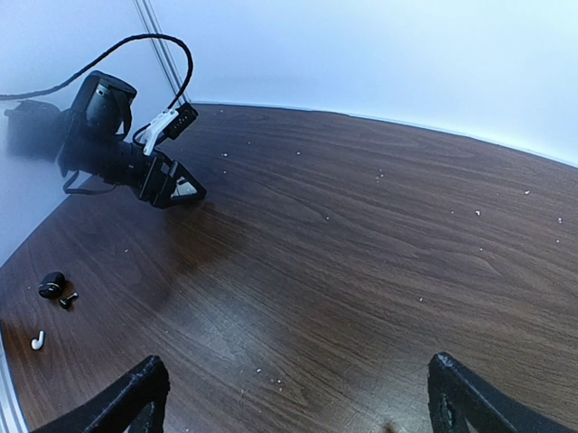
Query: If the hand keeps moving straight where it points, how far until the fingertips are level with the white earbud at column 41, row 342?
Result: That'd be 14.5 centimetres.
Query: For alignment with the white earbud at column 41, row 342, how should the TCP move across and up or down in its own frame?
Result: It's 36.3 centimetres to the left and 20.4 centimetres down.
